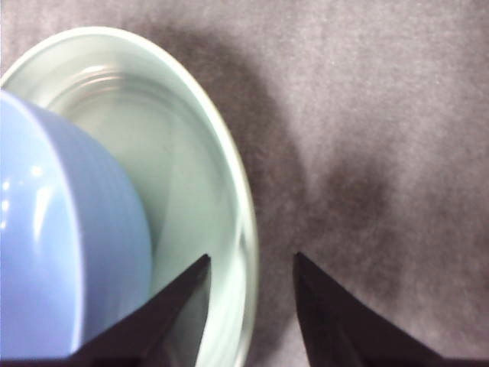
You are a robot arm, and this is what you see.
Q1. What's the along-axis gap between the gripper tips and the bowl seen at (53, 230), in inches? No need to be exact.
A1. 2 inches

Q2. Do I correct left or right to get aligned with the bowl seen at (53, 230)?
A2. Left

